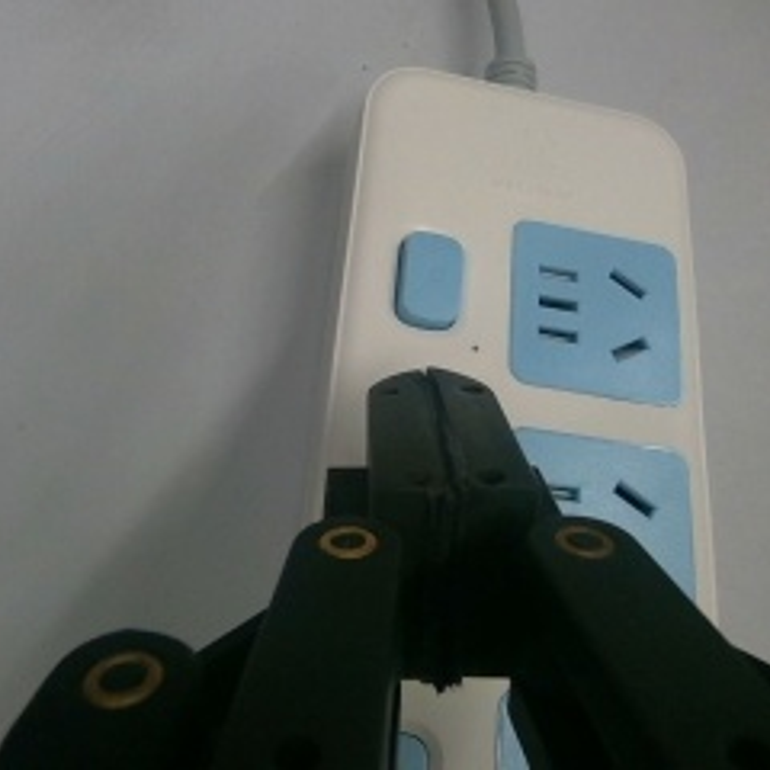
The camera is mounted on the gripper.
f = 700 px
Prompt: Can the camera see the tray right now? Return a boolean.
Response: False

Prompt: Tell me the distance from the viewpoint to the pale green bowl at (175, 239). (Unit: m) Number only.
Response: No pale green bowl visible.

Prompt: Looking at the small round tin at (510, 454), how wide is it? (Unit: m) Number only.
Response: No small round tin in this image.

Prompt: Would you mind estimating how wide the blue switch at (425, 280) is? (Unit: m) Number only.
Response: 0.012

